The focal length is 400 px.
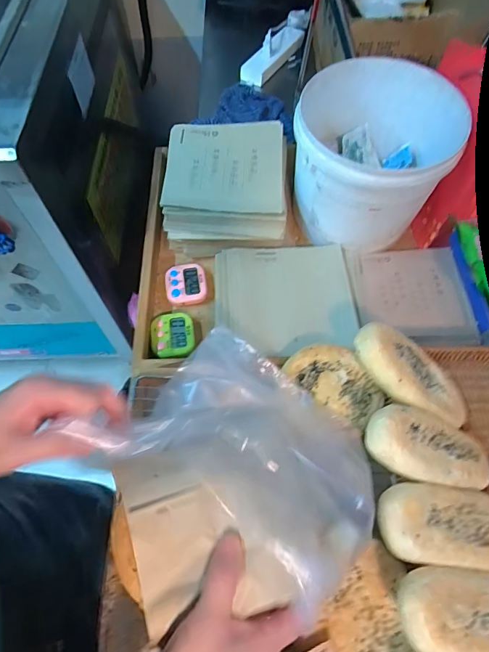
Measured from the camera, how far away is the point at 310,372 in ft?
1.55

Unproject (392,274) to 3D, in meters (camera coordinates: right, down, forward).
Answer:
(0.220, -0.077, 0.607)

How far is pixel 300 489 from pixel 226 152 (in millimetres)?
484

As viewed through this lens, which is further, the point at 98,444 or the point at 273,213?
the point at 273,213

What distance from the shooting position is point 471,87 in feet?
1.72

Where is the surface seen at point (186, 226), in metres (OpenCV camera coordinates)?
(-0.085, -0.145, 0.584)

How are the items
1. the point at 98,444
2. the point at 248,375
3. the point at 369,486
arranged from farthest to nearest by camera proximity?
the point at 248,375 → the point at 369,486 → the point at 98,444

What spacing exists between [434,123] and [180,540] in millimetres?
618

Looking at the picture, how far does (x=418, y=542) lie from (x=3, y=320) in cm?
108.3

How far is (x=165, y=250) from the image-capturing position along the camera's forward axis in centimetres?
63.0

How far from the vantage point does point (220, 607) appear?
27.6 centimetres

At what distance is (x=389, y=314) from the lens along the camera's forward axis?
1.897 feet

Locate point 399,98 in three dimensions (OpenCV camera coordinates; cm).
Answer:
(22.3, -32.8, 58.0)

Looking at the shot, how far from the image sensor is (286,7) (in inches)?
35.19

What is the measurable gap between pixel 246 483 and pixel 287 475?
0.124 ft

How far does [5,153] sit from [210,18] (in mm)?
729

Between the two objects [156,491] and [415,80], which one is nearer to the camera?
[156,491]

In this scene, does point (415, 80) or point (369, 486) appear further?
point (415, 80)

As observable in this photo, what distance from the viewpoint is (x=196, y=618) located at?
0.27 m

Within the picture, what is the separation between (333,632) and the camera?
1.184ft

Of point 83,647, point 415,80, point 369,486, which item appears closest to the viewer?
point 369,486

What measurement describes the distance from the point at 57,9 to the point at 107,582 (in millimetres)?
949

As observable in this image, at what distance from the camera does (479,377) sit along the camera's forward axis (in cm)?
49.5
